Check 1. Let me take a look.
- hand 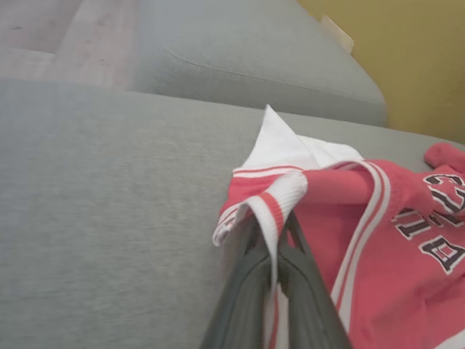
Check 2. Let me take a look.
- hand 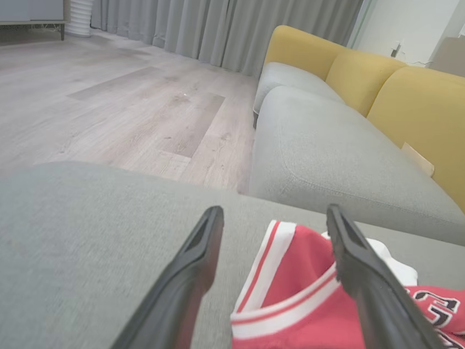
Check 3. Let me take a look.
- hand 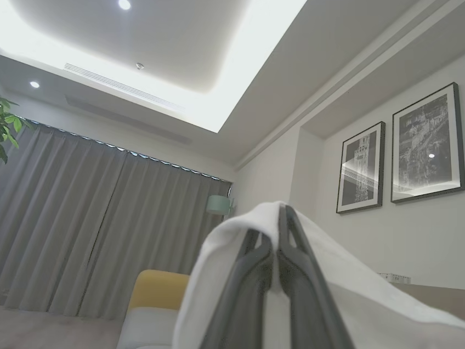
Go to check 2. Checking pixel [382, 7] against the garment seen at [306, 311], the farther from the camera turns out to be pixel [382, 7].
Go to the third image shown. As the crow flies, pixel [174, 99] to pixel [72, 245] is 212.3 centimeters.
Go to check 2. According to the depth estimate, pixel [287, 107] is 107.9 centimeters from the camera.
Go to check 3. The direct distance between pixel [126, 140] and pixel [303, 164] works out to 261.7 centimeters.
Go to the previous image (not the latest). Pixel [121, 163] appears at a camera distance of 108.6 centimeters.
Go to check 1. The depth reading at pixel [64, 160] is 20.2 centimeters.
